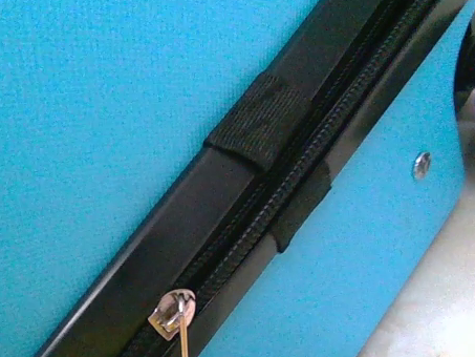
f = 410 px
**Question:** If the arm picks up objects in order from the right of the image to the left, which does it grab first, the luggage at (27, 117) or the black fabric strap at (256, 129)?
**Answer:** The black fabric strap

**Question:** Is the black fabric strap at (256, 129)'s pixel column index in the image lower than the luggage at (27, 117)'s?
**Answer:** No

